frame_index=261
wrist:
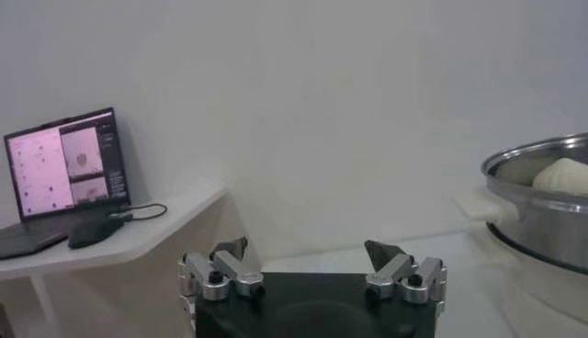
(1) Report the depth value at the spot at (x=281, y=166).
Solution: 726 millimeters
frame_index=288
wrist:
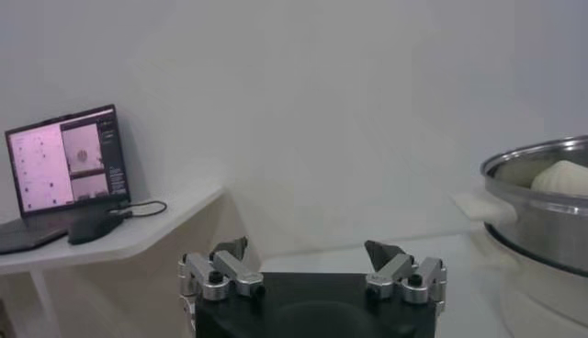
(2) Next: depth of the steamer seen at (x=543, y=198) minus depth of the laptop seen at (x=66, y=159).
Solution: -516 millimeters
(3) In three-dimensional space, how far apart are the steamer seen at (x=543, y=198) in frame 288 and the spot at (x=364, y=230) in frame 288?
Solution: 462 millimeters
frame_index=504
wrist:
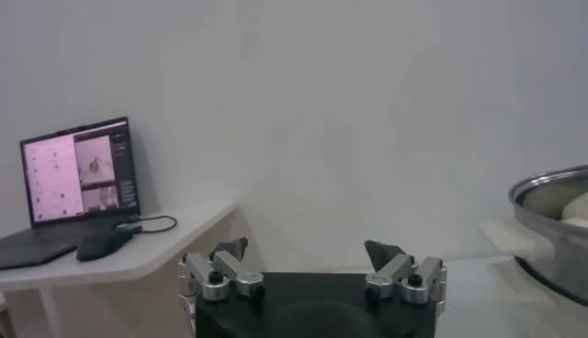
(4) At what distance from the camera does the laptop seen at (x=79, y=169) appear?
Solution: 788 millimeters
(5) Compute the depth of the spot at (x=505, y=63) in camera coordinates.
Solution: 586 millimeters
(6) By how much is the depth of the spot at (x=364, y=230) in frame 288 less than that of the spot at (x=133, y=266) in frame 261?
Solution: 140 millimeters
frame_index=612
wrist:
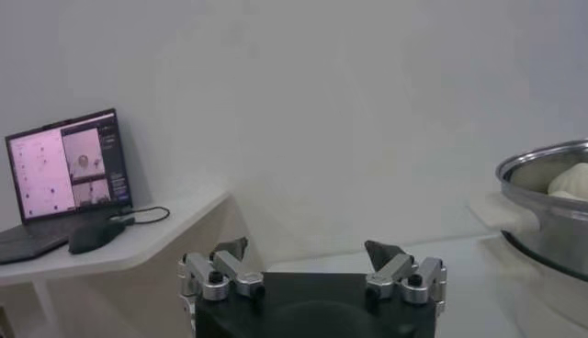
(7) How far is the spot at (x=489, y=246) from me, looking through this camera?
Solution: 367 millimeters
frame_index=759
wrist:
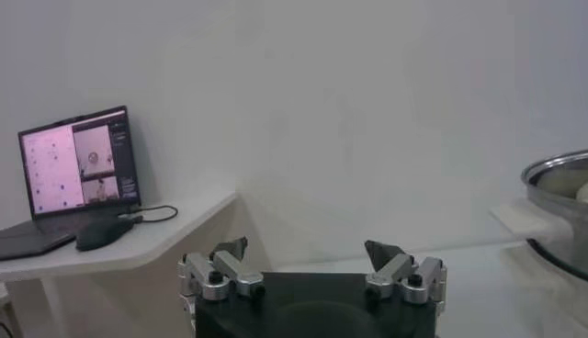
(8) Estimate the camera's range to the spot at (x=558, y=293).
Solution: 289 millimeters
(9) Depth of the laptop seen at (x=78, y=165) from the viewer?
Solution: 777 millimeters
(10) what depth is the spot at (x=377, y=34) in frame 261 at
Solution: 639 millimeters
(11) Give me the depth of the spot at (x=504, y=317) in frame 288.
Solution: 393 millimeters
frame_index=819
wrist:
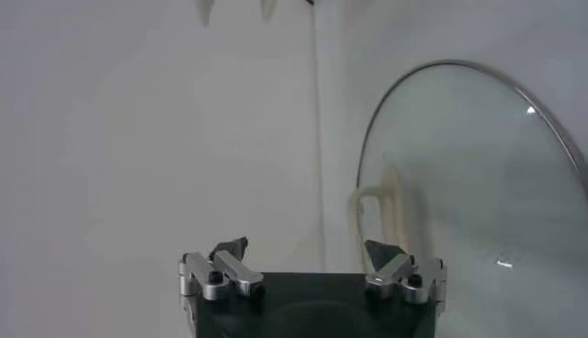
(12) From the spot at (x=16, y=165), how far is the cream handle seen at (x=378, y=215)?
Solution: 610 millimeters
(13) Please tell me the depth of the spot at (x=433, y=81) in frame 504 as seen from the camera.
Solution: 619 millimeters
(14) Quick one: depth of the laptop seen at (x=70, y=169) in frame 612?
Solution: 776 millimeters
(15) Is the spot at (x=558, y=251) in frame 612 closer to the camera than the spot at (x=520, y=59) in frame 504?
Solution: yes
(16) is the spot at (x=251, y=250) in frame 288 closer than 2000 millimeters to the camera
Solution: yes
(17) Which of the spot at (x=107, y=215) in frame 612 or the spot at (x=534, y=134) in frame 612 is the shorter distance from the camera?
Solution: the spot at (x=534, y=134) in frame 612
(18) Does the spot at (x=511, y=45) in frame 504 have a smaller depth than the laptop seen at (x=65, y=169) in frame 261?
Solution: yes
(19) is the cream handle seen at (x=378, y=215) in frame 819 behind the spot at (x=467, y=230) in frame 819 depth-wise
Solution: yes
